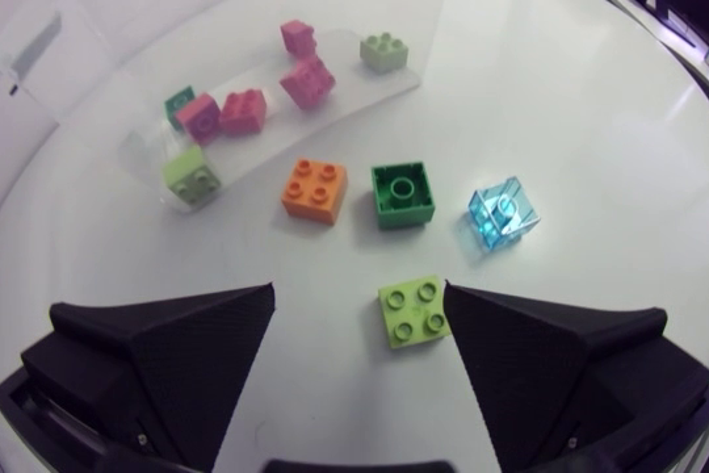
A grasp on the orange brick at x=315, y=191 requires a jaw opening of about 3.4 cm.
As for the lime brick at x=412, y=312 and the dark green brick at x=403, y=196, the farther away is the dark green brick.
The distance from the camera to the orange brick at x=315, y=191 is 17.0 cm.
